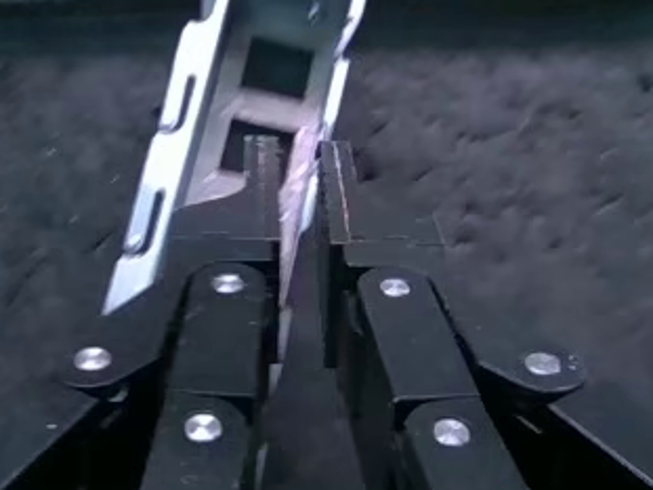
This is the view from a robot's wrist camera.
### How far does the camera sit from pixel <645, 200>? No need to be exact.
The camera is 21cm from pixel <645, 200>.

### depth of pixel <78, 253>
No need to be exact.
Estimated at 18cm.

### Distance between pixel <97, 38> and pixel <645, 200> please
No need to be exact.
That's roughly 13cm.

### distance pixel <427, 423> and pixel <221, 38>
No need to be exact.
roughly 10cm

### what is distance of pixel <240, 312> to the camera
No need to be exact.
Depth: 11cm.

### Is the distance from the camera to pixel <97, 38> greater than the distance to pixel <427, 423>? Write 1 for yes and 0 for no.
1

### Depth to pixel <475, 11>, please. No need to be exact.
About 22cm.

